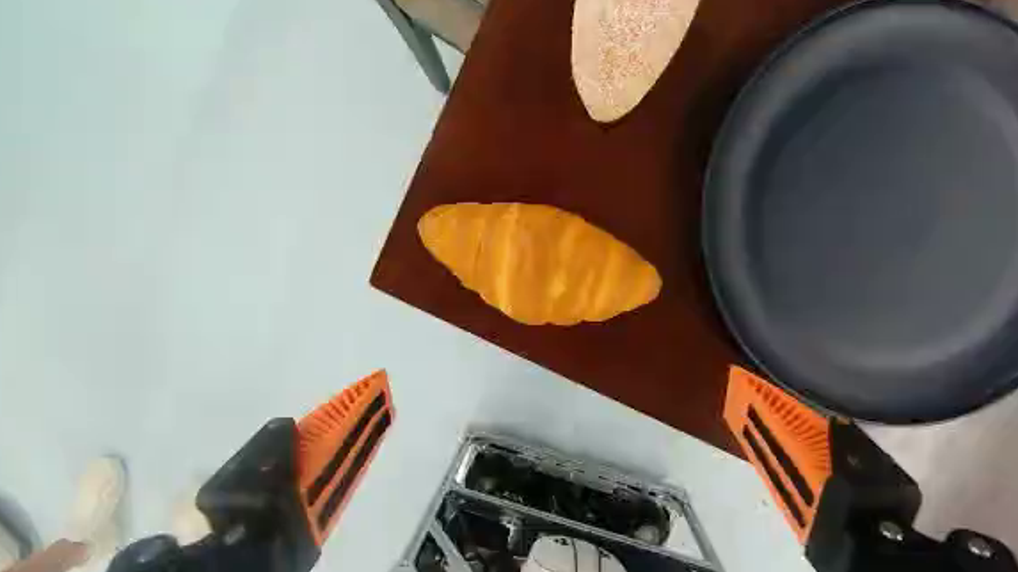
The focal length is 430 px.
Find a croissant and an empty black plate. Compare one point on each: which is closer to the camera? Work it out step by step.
Croissant: pixel (539, 263), depth: about 22.4 cm
Empty black plate: pixel (906, 205), depth: about 25.9 cm
Depths: 22.4 < 25.9
Closer: croissant
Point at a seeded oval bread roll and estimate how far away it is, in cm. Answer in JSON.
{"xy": [640, 7], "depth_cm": 20.0}
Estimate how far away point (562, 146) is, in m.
0.264
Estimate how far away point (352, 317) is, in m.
1.060
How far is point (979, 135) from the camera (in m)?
0.254
